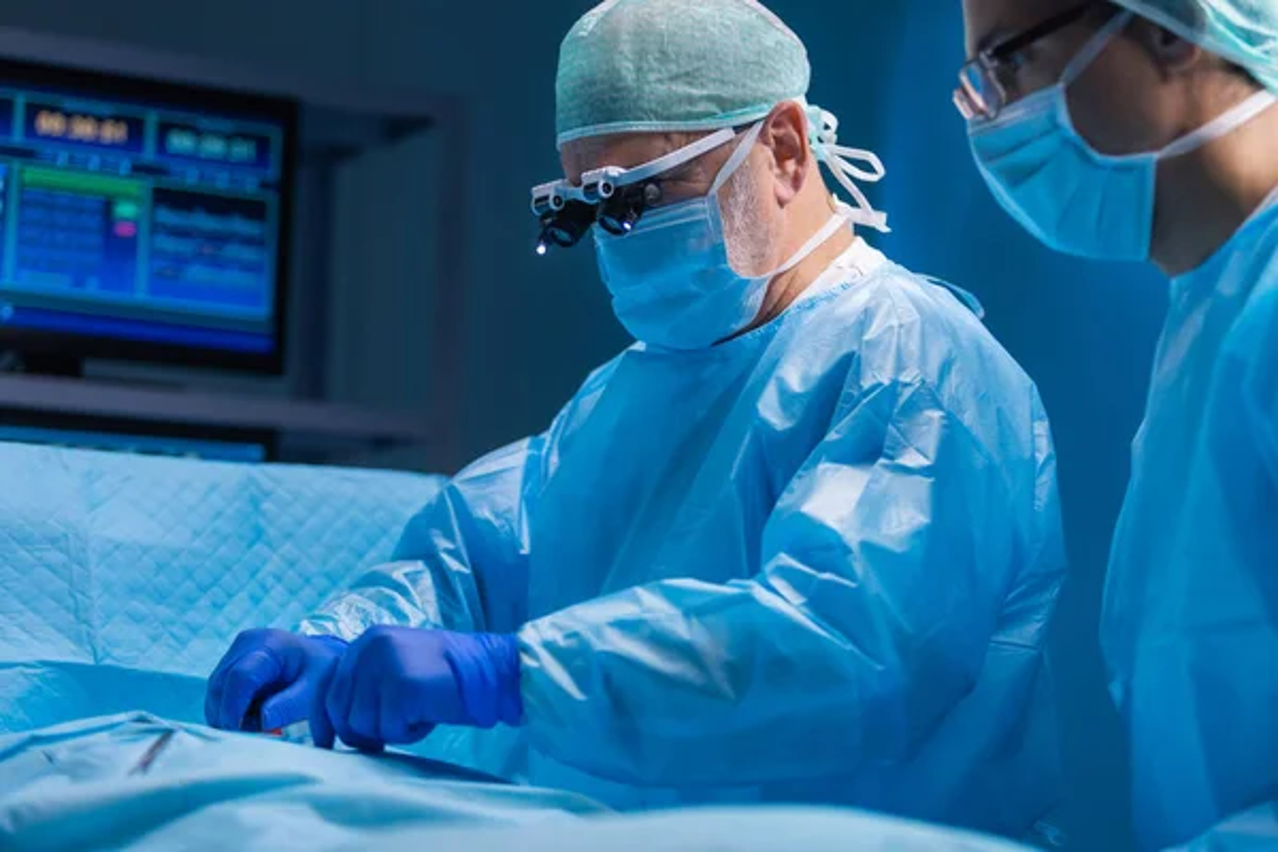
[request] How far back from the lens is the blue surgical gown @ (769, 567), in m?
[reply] 2.204 meters
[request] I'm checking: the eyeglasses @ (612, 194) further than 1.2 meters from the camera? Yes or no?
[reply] yes
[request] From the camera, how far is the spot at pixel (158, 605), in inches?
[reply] 105.4 inches
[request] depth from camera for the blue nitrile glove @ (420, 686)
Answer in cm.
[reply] 214.2 centimeters
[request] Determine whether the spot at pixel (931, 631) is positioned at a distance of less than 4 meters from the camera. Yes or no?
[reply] yes
